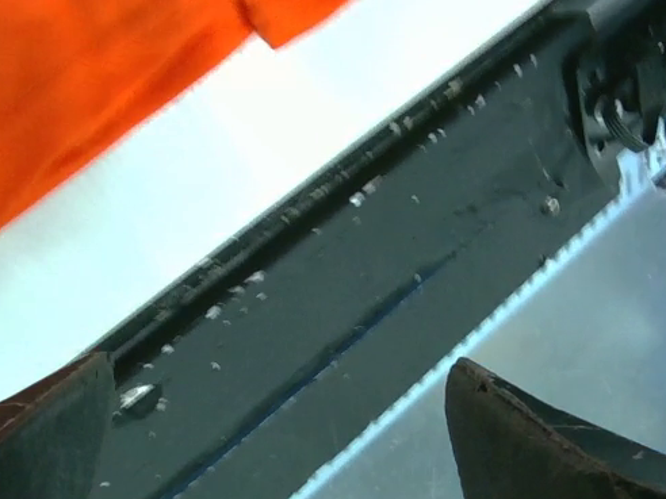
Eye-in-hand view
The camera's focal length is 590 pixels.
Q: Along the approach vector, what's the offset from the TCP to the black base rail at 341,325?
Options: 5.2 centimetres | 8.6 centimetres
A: 8.6 centimetres
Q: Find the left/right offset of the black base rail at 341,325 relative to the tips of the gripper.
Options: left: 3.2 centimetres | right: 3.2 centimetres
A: right: 3.2 centimetres
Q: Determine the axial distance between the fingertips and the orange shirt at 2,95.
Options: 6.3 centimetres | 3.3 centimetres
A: 6.3 centimetres
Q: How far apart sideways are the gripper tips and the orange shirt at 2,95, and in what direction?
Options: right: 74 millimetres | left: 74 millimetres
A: left: 74 millimetres
